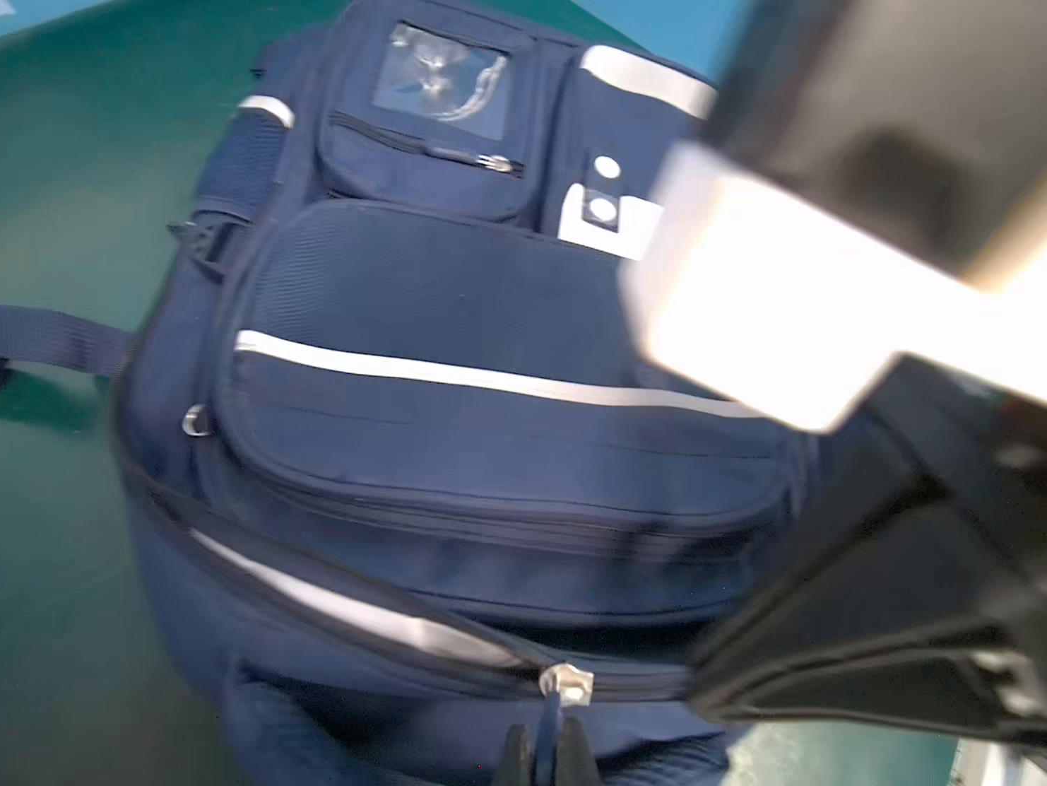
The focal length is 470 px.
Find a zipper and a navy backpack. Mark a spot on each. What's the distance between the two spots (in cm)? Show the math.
Zipper: pixel (495, 163), depth ≈ 25.0 cm
Navy backpack: pixel (453, 517), depth ≈ 15.5 cm
Gap in the image plane ≈ 16.0 cm
Depth gap = 25.0 - 15.5 = 9.5 cm
Distance = sqrt(gap in the image plane^2 + depth gap^2) = sqrt(16.0^2 + 9.5^2) = 18.6 cm
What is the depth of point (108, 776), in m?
0.17
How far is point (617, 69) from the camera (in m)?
0.29
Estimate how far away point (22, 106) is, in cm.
28.5
